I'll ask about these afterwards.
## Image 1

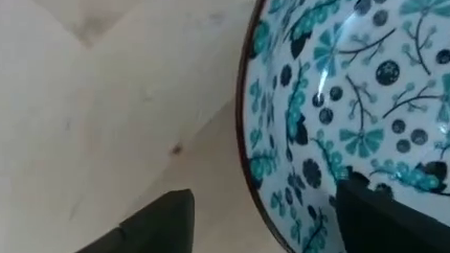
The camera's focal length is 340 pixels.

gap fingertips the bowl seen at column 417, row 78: 2.8 inches
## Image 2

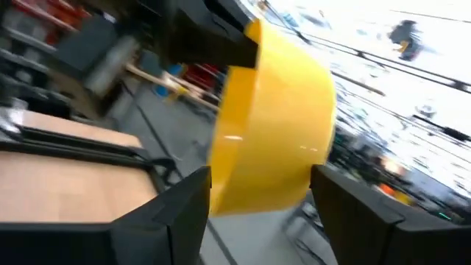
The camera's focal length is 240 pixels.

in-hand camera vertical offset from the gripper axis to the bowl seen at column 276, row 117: up 1.0 inches
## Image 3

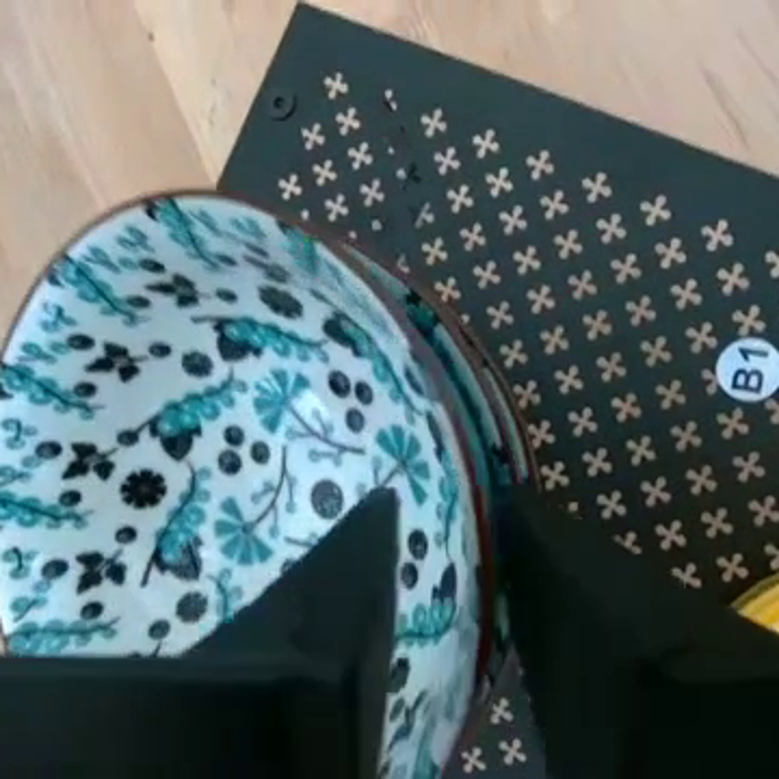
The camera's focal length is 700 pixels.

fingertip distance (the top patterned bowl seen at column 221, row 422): 3.1 inches
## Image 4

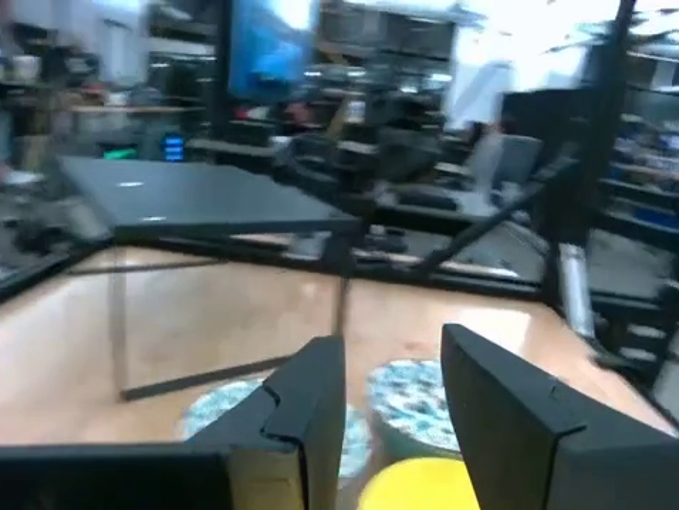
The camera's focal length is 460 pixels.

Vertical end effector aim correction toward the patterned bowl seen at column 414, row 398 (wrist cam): down
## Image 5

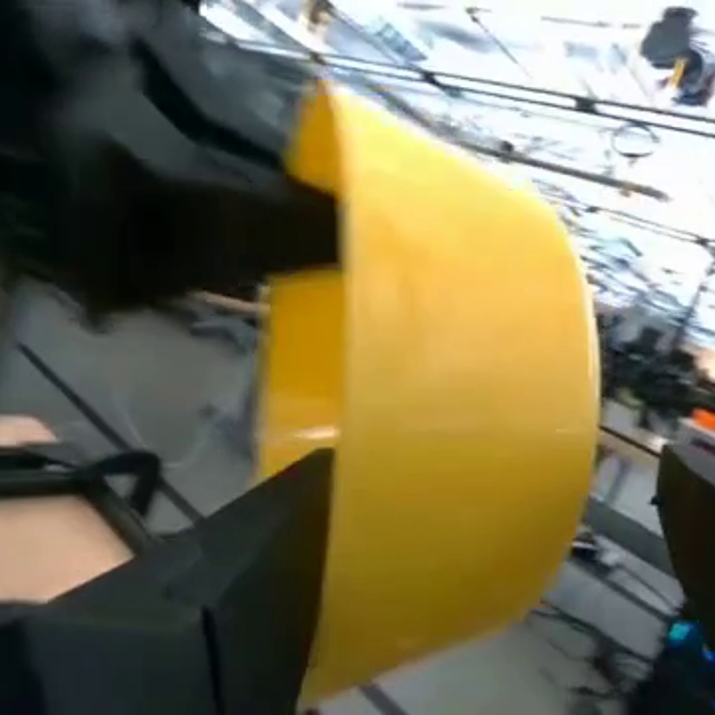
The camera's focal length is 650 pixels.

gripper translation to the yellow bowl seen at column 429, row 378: left 0.4 inches, then up 0.8 inches, then back 0.3 inches
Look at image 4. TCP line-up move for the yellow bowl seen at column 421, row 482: right 1.4 inches, then down 6.8 inches
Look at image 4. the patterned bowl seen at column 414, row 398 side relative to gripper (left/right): right
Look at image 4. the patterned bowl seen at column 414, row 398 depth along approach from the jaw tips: 8.2 inches
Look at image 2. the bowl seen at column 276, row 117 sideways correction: right 0.3 inches
